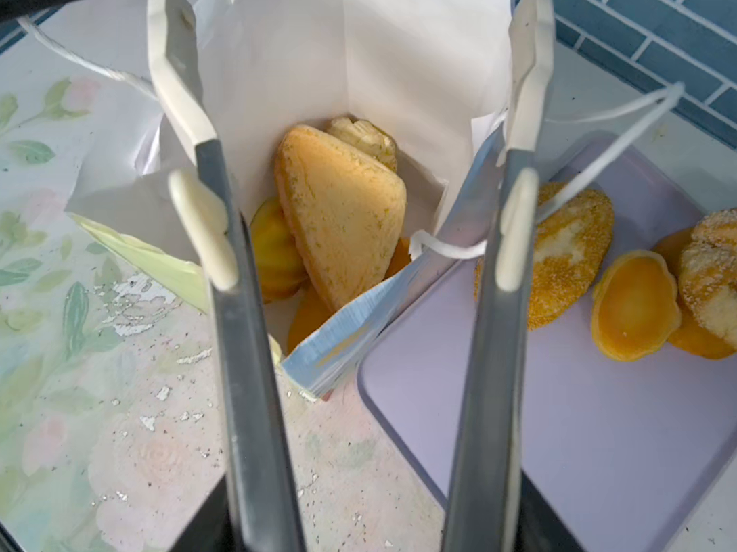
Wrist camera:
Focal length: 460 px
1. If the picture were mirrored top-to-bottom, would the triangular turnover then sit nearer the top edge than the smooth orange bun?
no
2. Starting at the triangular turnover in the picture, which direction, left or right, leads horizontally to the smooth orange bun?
right
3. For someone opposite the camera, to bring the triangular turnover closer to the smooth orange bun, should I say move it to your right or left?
left
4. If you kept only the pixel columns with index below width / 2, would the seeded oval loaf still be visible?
no
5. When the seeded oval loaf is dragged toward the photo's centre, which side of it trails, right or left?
right
